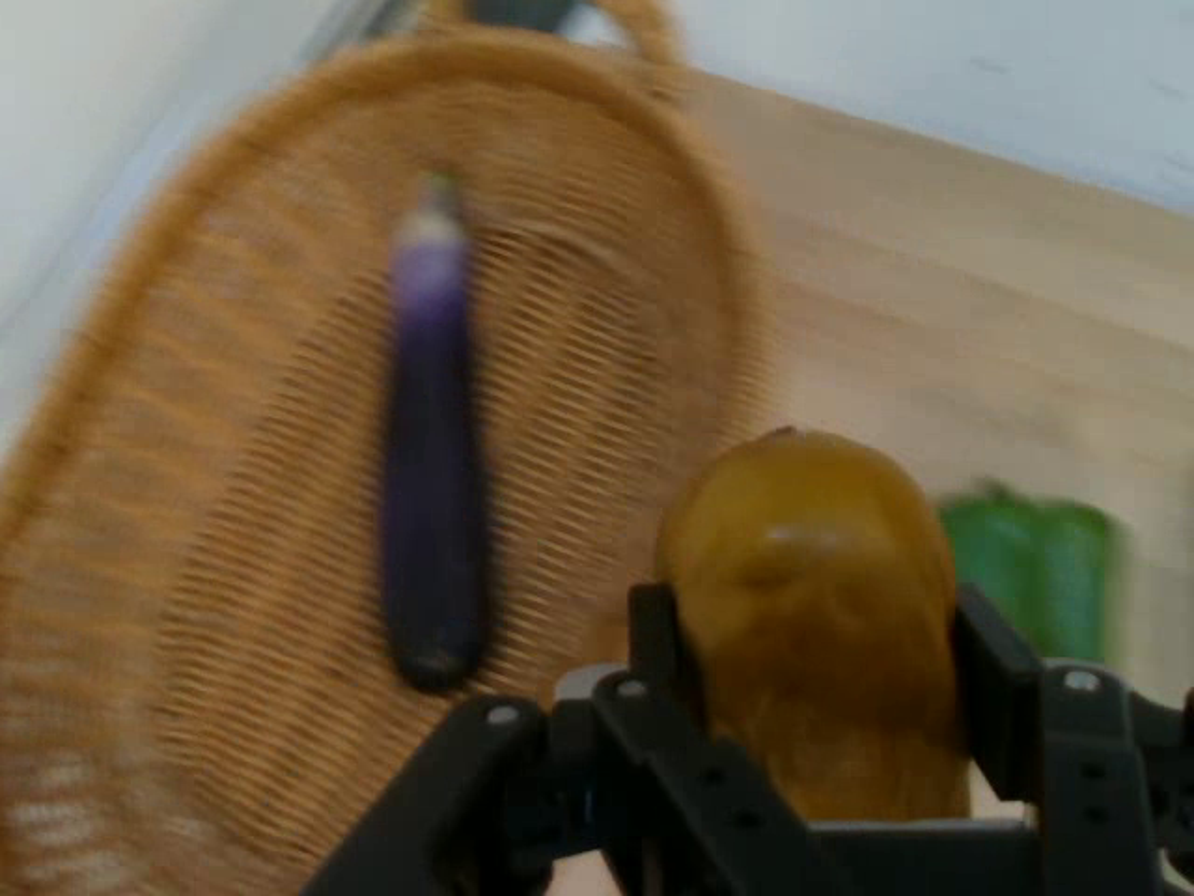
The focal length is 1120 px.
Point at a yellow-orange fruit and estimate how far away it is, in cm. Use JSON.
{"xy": [814, 600], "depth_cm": 16.0}
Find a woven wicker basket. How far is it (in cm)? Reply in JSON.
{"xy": [245, 615], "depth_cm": 44.1}
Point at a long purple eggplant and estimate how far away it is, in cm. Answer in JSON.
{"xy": [431, 503], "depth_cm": 40.6}
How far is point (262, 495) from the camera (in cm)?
44.8
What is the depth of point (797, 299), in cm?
45.4
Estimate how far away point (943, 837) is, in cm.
11.0
